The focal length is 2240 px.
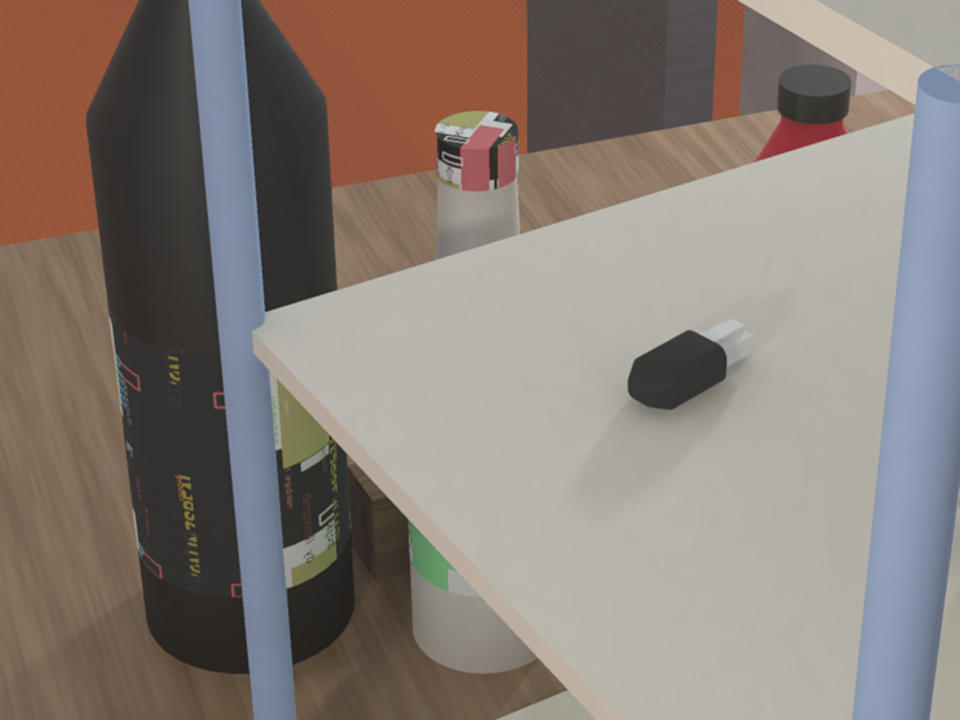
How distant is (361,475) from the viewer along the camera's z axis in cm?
94.9

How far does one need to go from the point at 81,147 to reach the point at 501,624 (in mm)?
2433

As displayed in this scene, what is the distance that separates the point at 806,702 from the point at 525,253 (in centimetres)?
23.4

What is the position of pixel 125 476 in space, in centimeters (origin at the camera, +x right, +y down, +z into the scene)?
(-16.2, 5.3, 102.5)

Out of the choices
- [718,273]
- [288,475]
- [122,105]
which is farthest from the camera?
[288,475]

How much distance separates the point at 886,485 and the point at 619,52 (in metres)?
1.90

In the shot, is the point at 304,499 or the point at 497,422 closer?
the point at 497,422

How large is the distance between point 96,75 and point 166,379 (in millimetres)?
2663

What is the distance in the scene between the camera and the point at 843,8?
397mm

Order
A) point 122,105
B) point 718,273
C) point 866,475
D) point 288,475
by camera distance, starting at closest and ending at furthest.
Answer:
point 866,475, point 718,273, point 122,105, point 288,475

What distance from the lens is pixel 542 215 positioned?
48.18 inches

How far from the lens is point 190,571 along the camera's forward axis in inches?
34.85

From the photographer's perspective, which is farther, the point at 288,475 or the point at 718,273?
the point at 288,475

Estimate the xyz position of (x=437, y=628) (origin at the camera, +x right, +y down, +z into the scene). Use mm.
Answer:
(-17, 108, 904)

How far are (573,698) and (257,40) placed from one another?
28.7 cm

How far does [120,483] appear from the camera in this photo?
1021 mm

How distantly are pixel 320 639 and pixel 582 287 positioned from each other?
252 mm

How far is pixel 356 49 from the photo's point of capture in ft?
11.44

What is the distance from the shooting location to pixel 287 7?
362.2 cm

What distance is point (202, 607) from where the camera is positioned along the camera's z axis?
2.931 feet

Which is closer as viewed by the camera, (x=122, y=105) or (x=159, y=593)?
(x=122, y=105)

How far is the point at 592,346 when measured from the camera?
27.59 inches

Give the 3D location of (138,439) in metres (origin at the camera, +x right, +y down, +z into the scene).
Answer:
(-0.132, 0.031, 0.865)
